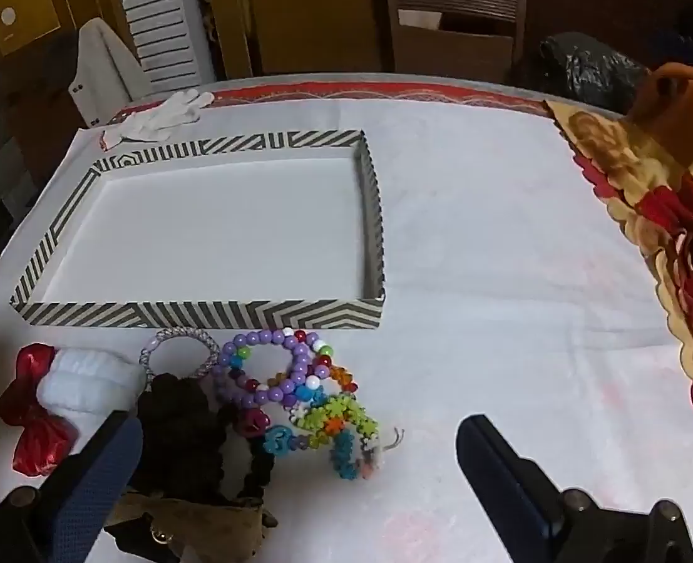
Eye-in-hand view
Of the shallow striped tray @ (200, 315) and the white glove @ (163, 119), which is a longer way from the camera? The white glove
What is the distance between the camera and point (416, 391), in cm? 24.9 centimeters
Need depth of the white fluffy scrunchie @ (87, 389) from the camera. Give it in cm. 20.6 centimeters
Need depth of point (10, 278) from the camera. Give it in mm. 317 millimeters
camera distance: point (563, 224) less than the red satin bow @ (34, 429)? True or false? False
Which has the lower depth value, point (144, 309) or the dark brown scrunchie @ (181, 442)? The dark brown scrunchie @ (181, 442)
